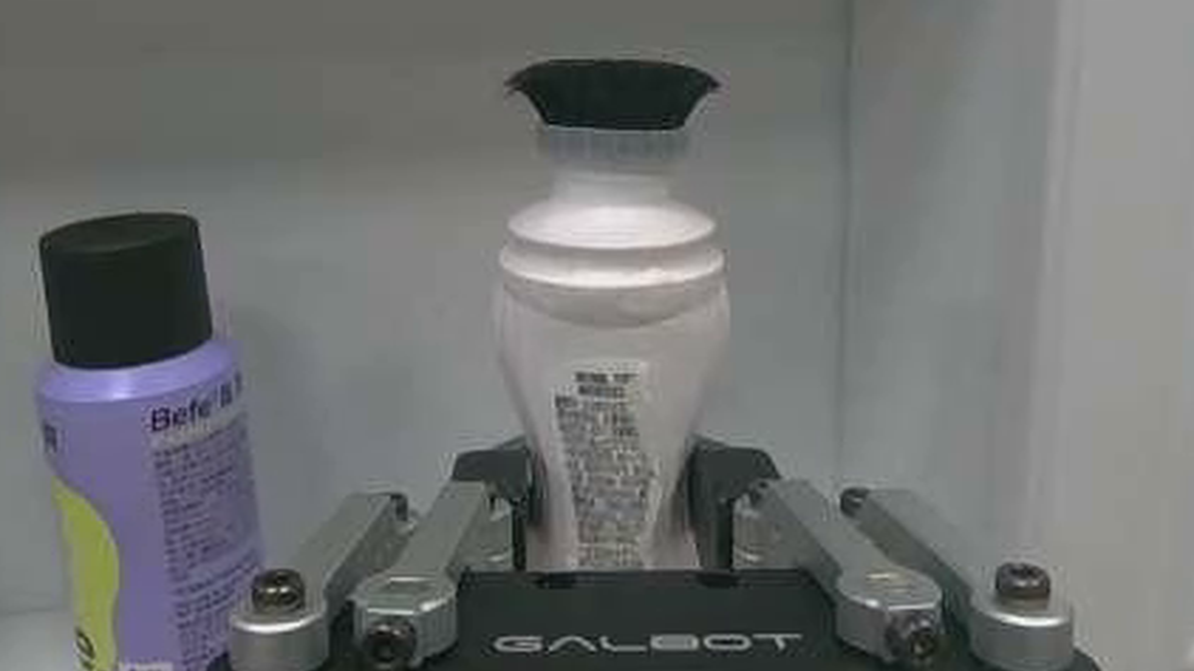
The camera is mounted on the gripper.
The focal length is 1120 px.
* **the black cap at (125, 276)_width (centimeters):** 3.3
